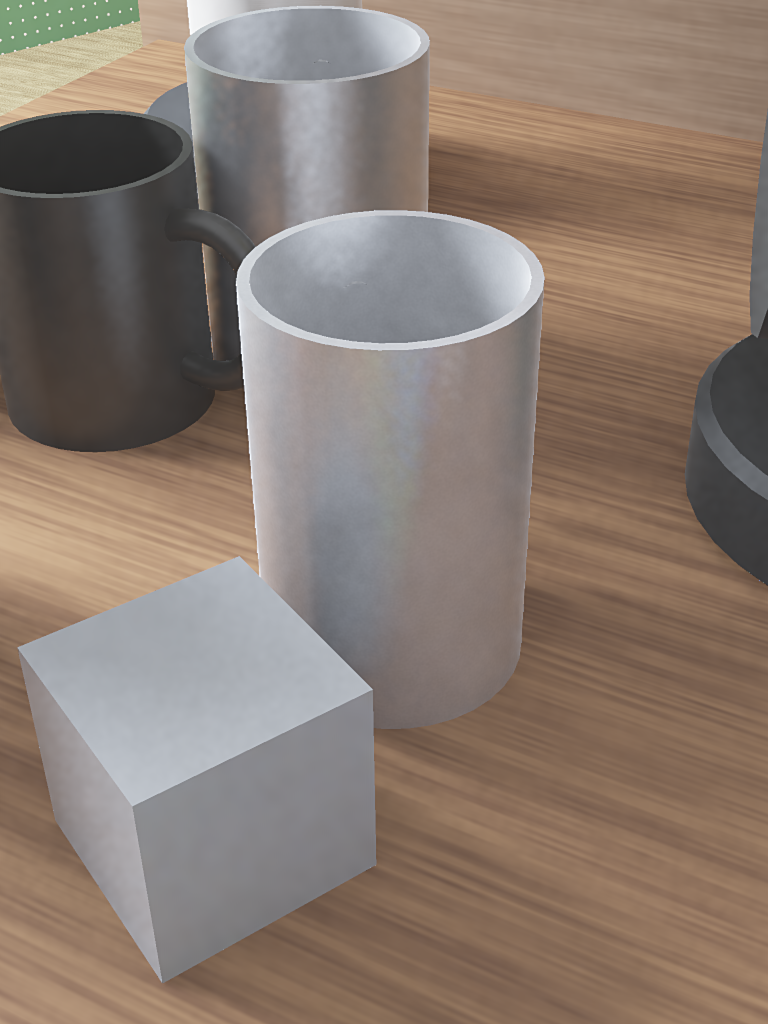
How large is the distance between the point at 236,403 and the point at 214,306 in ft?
0.116

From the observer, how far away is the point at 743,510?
39.9 cm

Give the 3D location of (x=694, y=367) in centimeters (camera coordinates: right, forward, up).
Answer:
(11.3, 50.8, 5.3)

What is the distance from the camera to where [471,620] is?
347 mm

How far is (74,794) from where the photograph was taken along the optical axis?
30.8 cm

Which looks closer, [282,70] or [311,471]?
[311,471]

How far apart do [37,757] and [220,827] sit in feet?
0.288

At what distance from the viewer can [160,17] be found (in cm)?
81.3

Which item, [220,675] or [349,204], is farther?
[349,204]

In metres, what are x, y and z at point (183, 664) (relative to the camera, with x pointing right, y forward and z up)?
(-0.043, 0.299, -0.033)

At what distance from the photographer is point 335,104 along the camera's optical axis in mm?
429

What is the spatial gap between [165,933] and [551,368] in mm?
280

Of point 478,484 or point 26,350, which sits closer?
point 478,484

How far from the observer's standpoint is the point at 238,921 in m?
0.305

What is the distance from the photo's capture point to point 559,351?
20.43 inches

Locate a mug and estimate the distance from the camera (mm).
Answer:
[106, 281], 432 mm

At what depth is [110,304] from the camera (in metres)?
0.437

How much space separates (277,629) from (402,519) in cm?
3.9
